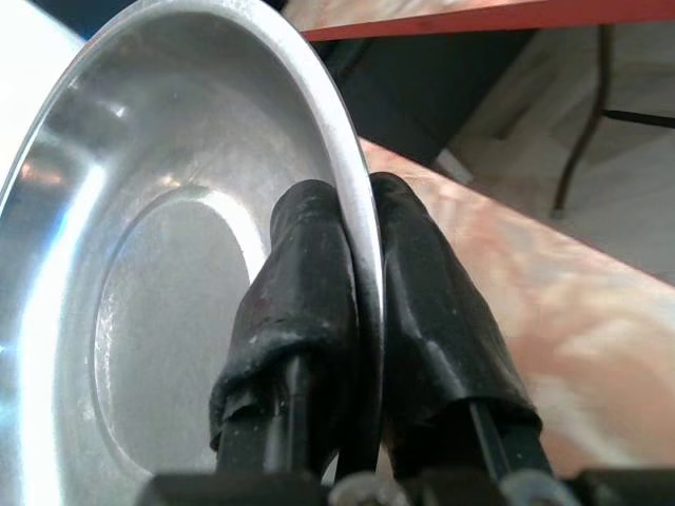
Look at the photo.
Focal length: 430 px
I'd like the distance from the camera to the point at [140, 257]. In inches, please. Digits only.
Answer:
6.5
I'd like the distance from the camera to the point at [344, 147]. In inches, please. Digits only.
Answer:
2.9
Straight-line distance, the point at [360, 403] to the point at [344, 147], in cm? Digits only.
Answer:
4.2
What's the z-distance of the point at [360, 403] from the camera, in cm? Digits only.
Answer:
6.3
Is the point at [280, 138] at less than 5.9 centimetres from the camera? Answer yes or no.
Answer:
no
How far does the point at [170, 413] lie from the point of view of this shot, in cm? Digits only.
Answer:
13.4
